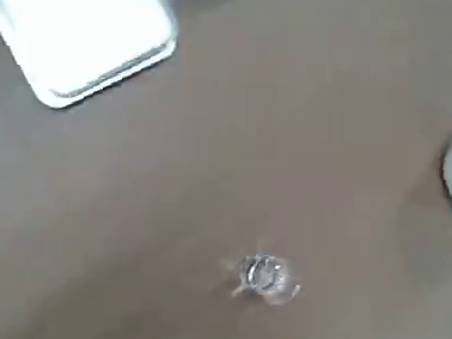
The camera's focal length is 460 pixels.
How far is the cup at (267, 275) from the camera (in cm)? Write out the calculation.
Real span ≈ 5.5 cm
Edges: (262, 299), (273, 255)
Apparent span = √((273 − 262)² + (299 − 255)²) = 45 px
Distance = focal length × real span ÷ apparent span = 460 × 5.5 ÷ 45 = 56.2 cm
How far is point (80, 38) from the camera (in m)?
0.426
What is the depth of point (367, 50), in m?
0.581
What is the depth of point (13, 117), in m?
0.437
